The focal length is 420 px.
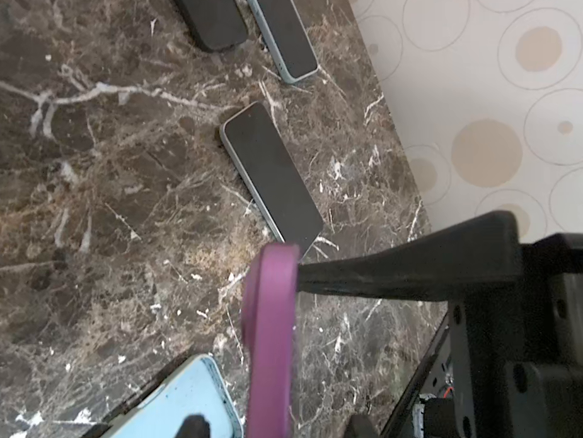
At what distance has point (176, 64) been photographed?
0.364 m

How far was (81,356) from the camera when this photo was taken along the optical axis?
260mm

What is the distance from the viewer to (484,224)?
13.5 centimetres

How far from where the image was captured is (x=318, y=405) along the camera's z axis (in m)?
0.411

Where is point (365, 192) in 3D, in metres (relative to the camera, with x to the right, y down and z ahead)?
(0.096, -0.033, 0.561)

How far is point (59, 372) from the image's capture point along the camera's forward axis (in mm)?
250

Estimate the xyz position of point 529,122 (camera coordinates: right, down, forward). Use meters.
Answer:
(0.357, -0.137, 0.646)

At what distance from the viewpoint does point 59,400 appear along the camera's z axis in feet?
0.810

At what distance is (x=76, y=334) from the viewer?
260 millimetres

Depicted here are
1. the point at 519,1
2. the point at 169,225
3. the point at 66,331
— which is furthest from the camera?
the point at 519,1

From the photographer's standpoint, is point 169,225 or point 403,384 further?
point 403,384

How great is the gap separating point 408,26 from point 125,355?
2.084 ft

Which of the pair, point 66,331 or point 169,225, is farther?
point 169,225

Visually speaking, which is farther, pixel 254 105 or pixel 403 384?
pixel 403 384

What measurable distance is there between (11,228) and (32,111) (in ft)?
0.242

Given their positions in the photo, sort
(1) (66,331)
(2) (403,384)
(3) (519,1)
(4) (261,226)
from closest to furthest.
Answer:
(1) (66,331)
(4) (261,226)
(2) (403,384)
(3) (519,1)

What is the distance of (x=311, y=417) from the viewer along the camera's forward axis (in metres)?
0.400

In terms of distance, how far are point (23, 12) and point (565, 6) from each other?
25.37 inches

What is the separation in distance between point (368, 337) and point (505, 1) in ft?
1.603

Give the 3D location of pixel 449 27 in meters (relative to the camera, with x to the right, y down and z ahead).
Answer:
(0.246, -0.281, 0.660)

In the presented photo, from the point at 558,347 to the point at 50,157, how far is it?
28.4cm

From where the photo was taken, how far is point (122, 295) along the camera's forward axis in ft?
0.945

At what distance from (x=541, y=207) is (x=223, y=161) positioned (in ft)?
1.768
